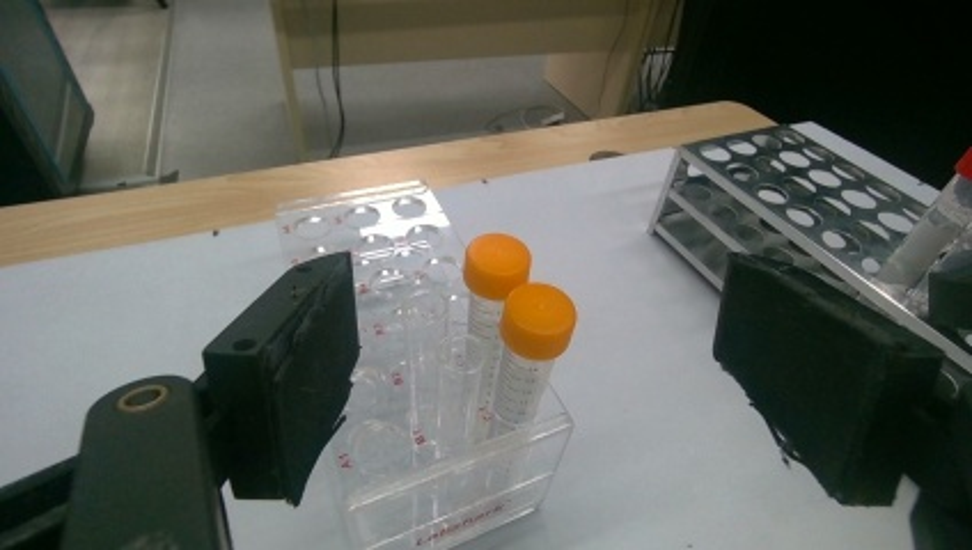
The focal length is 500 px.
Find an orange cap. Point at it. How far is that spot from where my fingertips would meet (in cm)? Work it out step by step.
Where the fingertips would meet: pixel (530, 283), depth ≈ 11.2 cm
Orange cap: pixel (537, 319), depth ≈ 13.7 cm
Ahead = object depth − fingertip depth = 13.7 − 11.2 = 2.5 cm
Right of the fingertips ≈ 0.4 cm
Down from the fingertips ≈ 1.0 cm
Distance = √(ahead² + right² + down²) = √(2.5² + 0.4² + 1.0²) = 2.7 cm
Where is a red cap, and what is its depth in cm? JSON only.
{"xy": [963, 166], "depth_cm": 21.5}
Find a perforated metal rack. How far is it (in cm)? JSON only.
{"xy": [766, 195], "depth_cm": 28.7}
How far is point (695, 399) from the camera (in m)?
0.267
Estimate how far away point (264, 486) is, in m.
0.067
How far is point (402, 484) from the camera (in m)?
0.150
